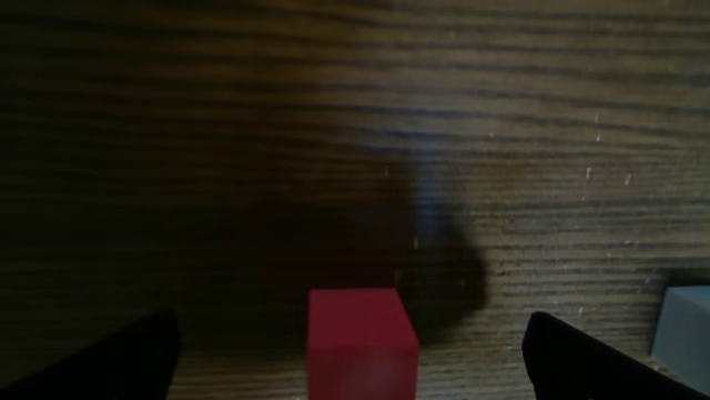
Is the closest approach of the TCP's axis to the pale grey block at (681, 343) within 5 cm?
No

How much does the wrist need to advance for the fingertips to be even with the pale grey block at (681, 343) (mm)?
16 mm

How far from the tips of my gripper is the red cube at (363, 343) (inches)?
0.7 in

